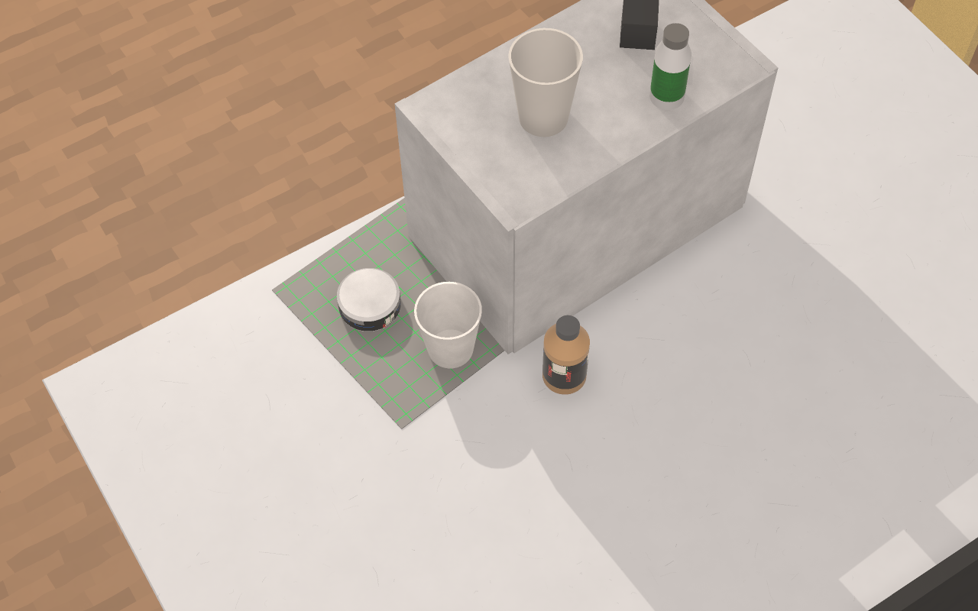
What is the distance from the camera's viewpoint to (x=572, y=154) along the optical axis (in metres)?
1.710

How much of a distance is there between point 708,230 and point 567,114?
390 millimetres

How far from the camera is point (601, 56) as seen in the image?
5.873 feet

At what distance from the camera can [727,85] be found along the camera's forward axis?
5.785ft

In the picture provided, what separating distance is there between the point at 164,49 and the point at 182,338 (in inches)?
64.38

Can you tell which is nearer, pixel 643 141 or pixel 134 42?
pixel 643 141

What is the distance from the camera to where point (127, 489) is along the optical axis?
180.7cm

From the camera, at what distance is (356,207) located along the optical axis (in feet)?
10.274

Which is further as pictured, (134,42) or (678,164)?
(134,42)

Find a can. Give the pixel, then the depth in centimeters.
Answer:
(368, 299), 190.7 centimeters

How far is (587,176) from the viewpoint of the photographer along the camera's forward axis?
169.2 centimetres

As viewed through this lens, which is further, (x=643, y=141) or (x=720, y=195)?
(x=720, y=195)

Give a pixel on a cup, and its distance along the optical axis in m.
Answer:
(448,320), 1.902 m

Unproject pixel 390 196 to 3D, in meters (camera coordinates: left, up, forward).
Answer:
(0.217, 0.241, 3.146)

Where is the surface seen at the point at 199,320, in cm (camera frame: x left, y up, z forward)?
(39.4, -2.0, 193.6)

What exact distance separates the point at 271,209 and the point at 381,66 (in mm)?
469

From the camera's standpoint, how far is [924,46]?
217.6cm

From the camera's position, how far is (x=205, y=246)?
3.082 m

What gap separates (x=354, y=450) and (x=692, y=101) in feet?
2.019
